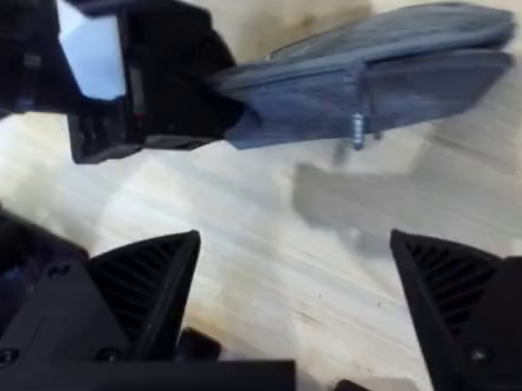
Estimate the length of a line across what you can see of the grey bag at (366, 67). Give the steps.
True span ≈ 7.8 cm
Opposite edges: (352, 24), (387, 129)
Span in the image = √((387 - 352)² + (129 - 24)²) = 111 px
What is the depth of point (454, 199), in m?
0.35
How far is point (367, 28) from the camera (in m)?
0.27
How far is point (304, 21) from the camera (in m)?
0.35
